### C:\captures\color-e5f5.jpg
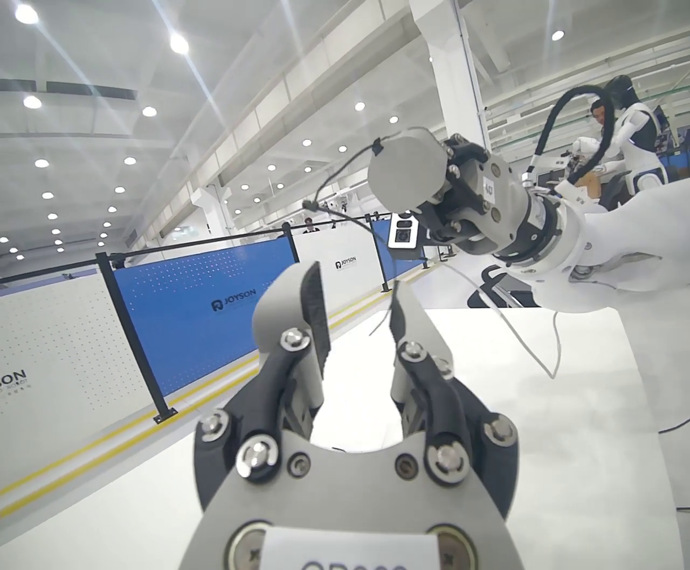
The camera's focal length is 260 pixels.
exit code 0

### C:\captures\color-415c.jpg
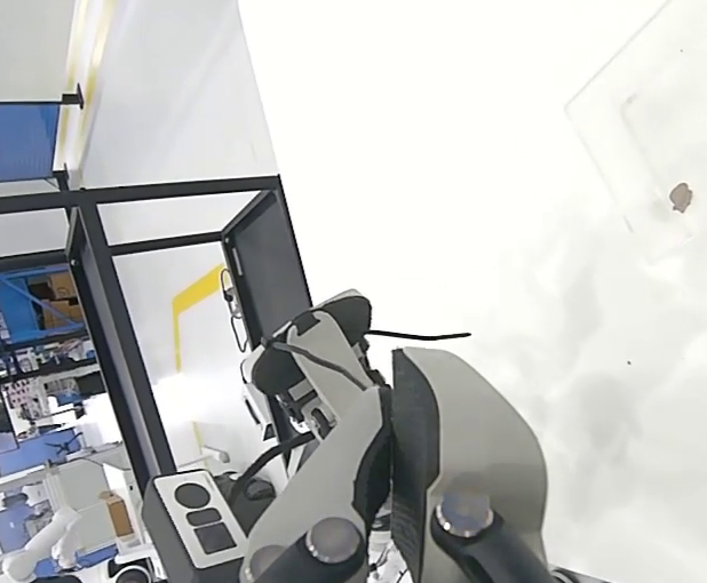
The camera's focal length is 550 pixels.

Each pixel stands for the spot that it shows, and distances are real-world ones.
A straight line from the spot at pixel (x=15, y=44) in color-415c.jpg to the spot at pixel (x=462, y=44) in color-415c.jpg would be 13 feet long.
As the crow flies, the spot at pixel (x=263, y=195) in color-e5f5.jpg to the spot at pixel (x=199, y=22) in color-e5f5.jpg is 11 feet.
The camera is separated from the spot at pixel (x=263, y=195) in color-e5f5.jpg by 21 feet.
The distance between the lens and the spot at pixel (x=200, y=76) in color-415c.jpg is 8 feet.
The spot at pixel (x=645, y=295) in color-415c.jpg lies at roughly 1 foot from the camera.
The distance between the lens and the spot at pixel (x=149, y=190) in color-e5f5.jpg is 18 feet.
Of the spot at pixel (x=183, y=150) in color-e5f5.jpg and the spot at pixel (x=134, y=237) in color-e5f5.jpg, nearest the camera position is the spot at pixel (x=183, y=150) in color-e5f5.jpg.
